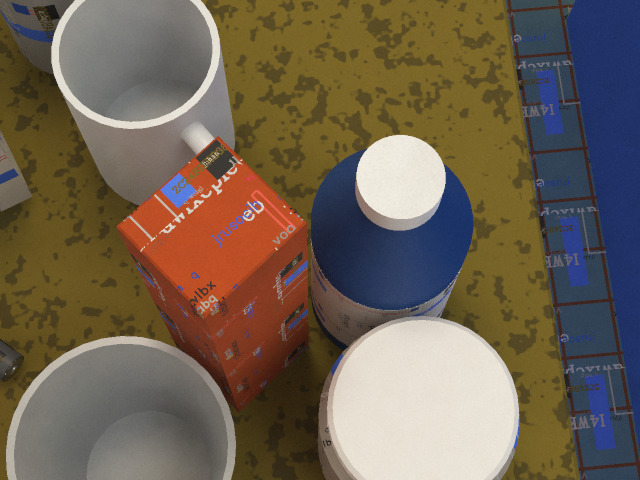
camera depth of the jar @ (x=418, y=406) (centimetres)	46
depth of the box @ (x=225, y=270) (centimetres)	38
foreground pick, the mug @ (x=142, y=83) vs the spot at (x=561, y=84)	mug @ (x=142, y=83)
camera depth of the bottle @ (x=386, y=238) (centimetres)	44
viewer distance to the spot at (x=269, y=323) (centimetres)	46
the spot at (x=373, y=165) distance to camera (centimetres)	42
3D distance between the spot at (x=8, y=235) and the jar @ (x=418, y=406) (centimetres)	23
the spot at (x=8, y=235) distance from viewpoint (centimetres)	58
